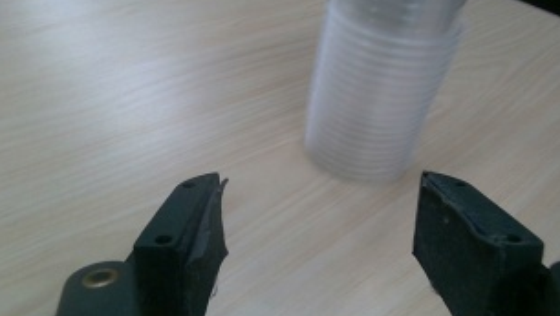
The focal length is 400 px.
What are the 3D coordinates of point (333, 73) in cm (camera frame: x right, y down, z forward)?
(2.8, -4.3, 20.6)

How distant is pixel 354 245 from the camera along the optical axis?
0.207 meters

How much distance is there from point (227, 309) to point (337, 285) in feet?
0.175

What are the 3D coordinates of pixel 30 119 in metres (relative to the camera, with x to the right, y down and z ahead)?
(-0.159, -0.024, 0.253)

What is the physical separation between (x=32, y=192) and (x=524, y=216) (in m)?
0.281

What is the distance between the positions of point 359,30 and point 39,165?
0.618 ft

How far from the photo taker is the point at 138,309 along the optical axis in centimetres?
6.3

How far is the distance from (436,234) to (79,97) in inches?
10.23

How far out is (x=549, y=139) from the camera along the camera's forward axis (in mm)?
299

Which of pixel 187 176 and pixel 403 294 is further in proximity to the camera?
pixel 187 176

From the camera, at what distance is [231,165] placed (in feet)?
0.791

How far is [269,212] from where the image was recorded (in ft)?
0.712

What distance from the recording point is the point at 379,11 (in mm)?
178

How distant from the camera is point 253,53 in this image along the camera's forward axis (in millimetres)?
347

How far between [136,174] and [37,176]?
2.06 inches

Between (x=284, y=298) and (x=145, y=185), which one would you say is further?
(x=145, y=185)

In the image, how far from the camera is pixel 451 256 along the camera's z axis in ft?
0.276

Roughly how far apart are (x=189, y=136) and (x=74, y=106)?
0.083 m

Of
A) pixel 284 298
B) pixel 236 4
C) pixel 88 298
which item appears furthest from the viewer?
pixel 236 4

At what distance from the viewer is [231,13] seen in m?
0.402

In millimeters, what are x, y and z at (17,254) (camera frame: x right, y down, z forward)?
(-122, 45, 182)

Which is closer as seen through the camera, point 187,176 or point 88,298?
point 88,298

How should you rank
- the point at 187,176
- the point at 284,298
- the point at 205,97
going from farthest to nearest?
1. the point at 205,97
2. the point at 187,176
3. the point at 284,298
